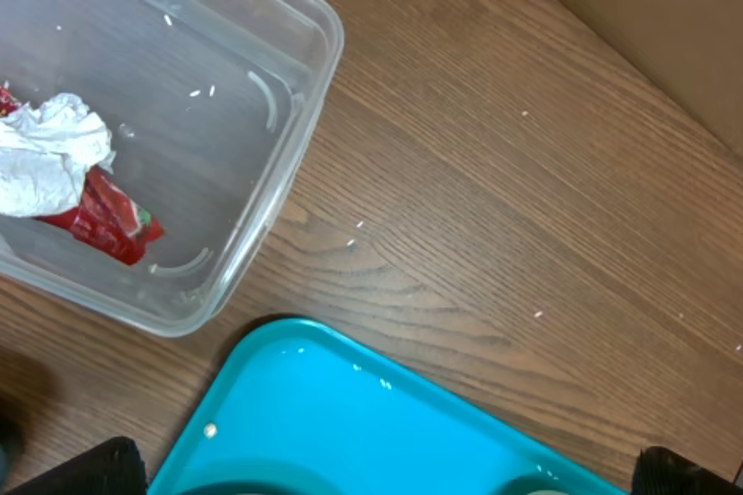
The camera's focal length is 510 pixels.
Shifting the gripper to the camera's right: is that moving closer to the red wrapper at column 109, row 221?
no

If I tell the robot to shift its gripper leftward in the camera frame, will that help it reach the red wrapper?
yes

